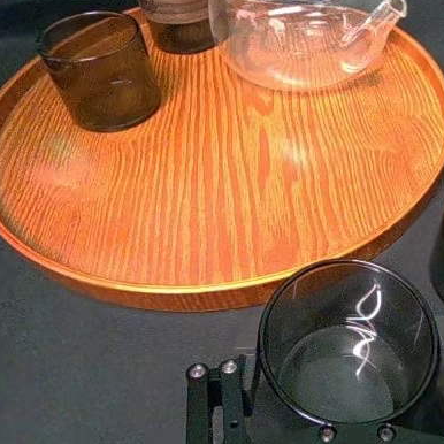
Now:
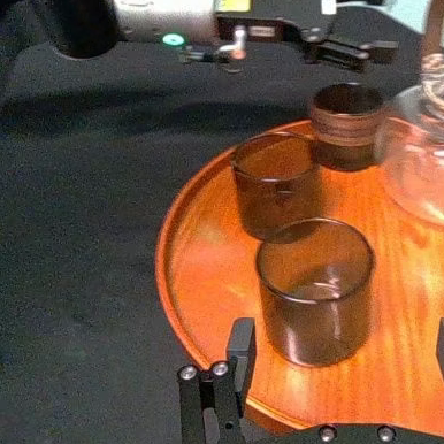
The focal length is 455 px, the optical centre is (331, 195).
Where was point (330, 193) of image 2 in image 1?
[172, 77]
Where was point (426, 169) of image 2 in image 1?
[260, 33]
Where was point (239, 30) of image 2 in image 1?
out of view
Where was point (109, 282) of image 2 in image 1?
out of view
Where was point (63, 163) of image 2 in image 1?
out of view
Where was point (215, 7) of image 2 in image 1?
out of view
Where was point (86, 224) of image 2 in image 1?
out of view
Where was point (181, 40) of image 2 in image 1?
out of view
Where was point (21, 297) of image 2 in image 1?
out of view
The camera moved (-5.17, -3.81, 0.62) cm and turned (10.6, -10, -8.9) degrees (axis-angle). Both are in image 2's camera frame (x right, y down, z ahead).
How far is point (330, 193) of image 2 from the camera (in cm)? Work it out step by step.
Same point in image 1: (172, 77)
Lens distortion: small
Without the rotation = (172, 77) rotated by (-10.6, 10, 8.9) degrees = (273, 151)
Shift in x = 273 - 330 = -57 px
Pixels from centre = 273 - 331 = -58 px
Depth = (focal length * move right - pixels from centre * move ahead) / shift = (455 * (-5.17) - (-58) * 0.62) / (-57) = (-2352.35 - (-35.96)) / (-57) = -2316.39 / (-57) = 40.6 cm
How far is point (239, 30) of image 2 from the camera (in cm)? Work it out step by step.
Same point in image 1: out of view, so can't triangulate
Estimated depth ~ 37.7 cm
